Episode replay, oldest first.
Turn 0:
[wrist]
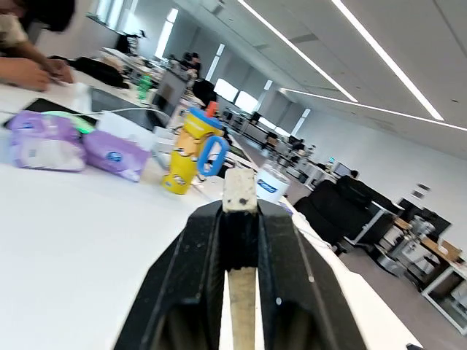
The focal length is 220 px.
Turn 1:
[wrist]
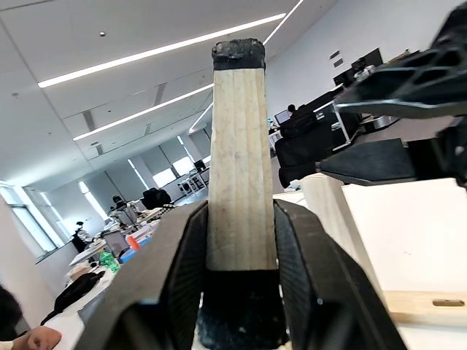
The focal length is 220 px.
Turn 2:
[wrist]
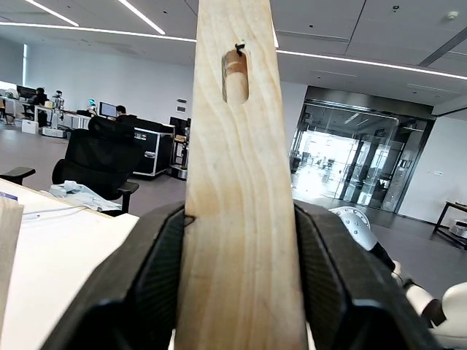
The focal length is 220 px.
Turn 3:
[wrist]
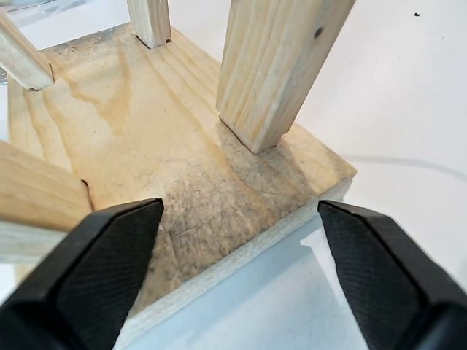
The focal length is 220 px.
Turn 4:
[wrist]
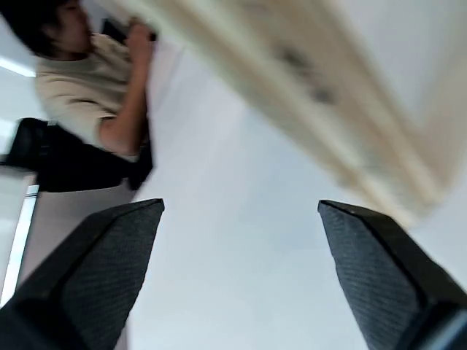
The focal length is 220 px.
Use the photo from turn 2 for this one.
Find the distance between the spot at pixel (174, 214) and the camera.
About 75 millimetres.

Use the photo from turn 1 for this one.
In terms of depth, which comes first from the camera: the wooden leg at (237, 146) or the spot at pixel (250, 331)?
The spot at pixel (250, 331).

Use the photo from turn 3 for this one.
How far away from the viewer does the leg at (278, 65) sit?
The leg at (278, 65) sits about 88 millimetres away.

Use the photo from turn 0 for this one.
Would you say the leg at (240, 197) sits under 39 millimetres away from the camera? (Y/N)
N

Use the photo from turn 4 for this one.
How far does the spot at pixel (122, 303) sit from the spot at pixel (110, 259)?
I get 16 millimetres.

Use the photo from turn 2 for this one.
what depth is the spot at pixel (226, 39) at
It's roughly 104 millimetres from the lens.

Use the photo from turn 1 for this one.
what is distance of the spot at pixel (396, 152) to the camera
That's 134 millimetres.

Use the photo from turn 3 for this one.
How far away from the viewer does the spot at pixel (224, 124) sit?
Somewhere near 128 millimetres.

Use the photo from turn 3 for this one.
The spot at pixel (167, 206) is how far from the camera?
101 millimetres, roughly.

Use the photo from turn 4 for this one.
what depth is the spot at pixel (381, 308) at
Roughly 60 millimetres from the viewpoint.

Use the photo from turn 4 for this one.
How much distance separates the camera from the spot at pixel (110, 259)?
I'd say 63 millimetres.

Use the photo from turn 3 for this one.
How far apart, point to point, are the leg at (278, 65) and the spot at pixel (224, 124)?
48 millimetres

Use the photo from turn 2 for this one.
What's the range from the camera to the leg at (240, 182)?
Maybe 83 millimetres.

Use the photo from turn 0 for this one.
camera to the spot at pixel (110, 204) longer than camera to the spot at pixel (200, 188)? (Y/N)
N

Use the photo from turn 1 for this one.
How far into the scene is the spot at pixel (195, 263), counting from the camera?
Approximately 72 millimetres.

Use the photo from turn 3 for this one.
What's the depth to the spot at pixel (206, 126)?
About 129 millimetres from the camera.

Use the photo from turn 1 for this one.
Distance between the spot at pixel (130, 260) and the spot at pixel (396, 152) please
approx 151 millimetres

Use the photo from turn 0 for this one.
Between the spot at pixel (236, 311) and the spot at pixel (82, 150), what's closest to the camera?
Looks like the spot at pixel (236, 311).

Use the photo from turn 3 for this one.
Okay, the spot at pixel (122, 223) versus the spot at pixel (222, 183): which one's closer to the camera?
That's the spot at pixel (122, 223).

